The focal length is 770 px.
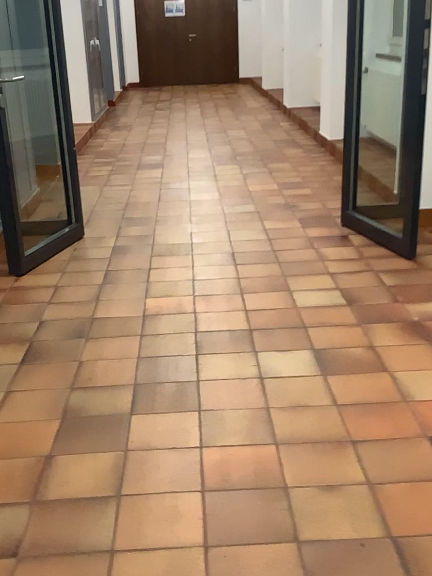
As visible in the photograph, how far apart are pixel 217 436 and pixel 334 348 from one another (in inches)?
33.2

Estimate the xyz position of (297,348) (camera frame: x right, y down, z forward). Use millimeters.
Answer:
(342, 254, 3223)

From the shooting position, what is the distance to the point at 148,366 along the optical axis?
3.09 m

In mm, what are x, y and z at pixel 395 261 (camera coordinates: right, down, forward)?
(990, -145, 4263)

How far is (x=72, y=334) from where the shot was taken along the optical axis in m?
3.46

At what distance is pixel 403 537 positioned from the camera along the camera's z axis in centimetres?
203

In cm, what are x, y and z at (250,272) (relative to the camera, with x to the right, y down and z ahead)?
(19, -8, 414)

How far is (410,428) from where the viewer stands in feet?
8.45

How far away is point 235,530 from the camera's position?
2.09 m

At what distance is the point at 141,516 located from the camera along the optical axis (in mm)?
2165

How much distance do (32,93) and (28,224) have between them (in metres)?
0.76

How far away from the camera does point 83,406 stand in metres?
2.78

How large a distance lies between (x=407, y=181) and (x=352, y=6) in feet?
3.86

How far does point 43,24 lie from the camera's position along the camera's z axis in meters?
4.58

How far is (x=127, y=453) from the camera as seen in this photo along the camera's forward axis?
2.48m
